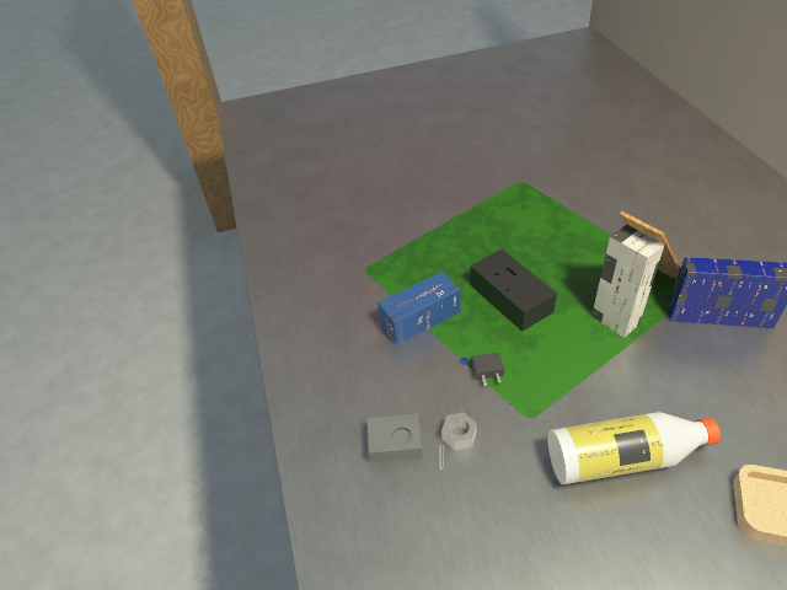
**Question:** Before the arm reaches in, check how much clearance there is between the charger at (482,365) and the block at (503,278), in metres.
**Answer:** 0.061 m

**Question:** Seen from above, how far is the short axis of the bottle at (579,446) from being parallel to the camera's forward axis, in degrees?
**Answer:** 8 deg

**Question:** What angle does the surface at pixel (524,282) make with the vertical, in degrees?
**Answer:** 90 deg

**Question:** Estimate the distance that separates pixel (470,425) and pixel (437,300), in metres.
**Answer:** 0.192 m

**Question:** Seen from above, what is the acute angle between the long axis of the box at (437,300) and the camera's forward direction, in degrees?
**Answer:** 64 deg

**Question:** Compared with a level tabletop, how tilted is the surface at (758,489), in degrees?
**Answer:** 0 deg

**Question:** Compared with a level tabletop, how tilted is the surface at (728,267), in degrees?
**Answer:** 1 deg

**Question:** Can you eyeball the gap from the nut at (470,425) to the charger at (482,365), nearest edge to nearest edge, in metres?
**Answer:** 0.057 m

